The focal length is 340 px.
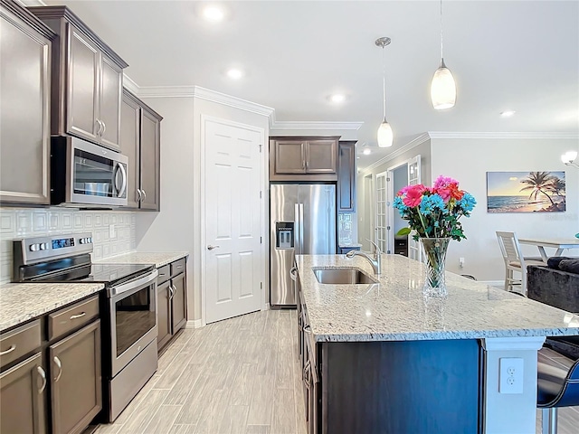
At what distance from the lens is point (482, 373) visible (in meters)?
1.21

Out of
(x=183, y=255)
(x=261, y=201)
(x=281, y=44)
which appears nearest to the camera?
(x=281, y=44)

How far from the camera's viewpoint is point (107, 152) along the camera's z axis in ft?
7.48

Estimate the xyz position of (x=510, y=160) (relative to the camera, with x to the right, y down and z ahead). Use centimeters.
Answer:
(382, -98, 580)

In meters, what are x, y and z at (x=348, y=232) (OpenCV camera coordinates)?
(0.84, 0.22, 4.76)

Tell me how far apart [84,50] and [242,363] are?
253 centimetres

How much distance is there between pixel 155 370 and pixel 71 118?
1905mm

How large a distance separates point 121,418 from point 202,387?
55cm

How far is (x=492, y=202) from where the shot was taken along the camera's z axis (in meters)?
5.75

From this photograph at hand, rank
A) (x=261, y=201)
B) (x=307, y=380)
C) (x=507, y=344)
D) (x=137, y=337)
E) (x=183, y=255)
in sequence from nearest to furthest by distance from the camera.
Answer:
(x=507, y=344), (x=307, y=380), (x=137, y=337), (x=183, y=255), (x=261, y=201)

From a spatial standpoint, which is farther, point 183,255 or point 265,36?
point 183,255

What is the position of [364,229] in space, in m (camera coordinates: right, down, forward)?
(2.15, 0.35, 9.67)

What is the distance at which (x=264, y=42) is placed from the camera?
269cm

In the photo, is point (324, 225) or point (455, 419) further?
point (324, 225)

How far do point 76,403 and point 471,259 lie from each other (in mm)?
5848

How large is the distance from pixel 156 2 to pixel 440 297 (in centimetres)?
246

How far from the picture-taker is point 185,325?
362 centimetres

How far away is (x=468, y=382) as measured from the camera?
1216 millimetres

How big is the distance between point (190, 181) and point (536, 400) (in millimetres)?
3344

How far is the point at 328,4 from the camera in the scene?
2217mm

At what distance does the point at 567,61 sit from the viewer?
10.2 ft

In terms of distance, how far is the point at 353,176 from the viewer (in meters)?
4.79

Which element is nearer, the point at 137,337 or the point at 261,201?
the point at 137,337
